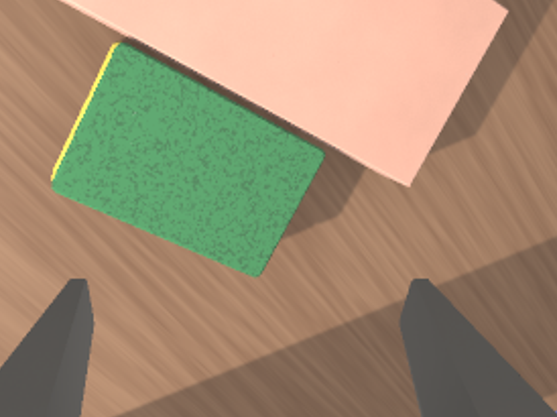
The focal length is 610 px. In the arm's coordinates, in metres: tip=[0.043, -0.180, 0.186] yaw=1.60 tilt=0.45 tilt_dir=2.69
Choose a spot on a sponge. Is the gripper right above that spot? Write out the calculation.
Sponge: pixel (183, 161)
Going straight down, the gripper lands at: (177, 194)
Error right in the image ~ 0.002 m
Error up in the image ~ 0.014 m
Image right, in the arm's axes = (cos(yaw), sin(yaw)) = (cos(1.60), sin(1.60)) = (-0.029, 1.000)
Image up, in the arm's axes = (-sin(yaw), cos(yaw)) = (-1.000, -0.029)
Move = error right * image right + error up * image up = 0.002 * (-0.029, 1.000) + 0.014 * (-1.000, -0.029) = (-0.014, 0.002) m
Goal = tip + move = (0.043, -0.180) + (-0.014, 0.002) = (0.029, -0.178) m
Distance to move = sqrt((-0.014)**2 + 0.002**2) = 0.014 m
Lined up (within 0.02 m)? 0.014 < 0.02, so yes
